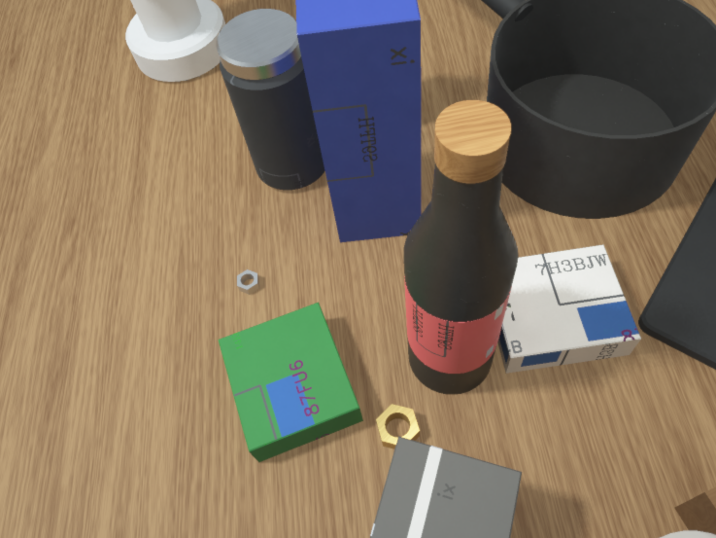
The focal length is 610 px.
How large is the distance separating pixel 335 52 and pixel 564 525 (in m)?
0.314

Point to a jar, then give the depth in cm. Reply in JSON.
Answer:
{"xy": [271, 96], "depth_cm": 43.5}

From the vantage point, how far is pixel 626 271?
0.463 meters

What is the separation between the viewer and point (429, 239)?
295 millimetres

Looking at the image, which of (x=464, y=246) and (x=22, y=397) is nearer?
(x=464, y=246)

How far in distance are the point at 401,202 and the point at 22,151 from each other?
384 millimetres

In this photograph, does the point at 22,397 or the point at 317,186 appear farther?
the point at 317,186

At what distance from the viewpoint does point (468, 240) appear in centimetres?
28.4

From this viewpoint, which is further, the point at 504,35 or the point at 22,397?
the point at 504,35

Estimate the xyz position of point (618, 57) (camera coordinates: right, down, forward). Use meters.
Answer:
(0.230, -0.186, 0.541)

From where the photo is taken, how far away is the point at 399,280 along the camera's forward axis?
0.477 meters

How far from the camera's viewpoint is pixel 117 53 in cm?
65.1

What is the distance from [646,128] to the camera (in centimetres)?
52.7

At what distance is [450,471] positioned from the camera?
32.5cm

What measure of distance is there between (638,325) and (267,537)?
29.5 cm

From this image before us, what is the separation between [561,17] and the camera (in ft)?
1.695

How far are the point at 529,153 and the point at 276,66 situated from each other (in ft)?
0.643

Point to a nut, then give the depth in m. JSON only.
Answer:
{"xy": [394, 414], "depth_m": 0.413}

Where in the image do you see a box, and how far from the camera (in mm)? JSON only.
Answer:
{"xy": [364, 97], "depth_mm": 368}

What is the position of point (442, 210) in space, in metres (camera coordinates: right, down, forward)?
(0.038, -0.026, 0.275)
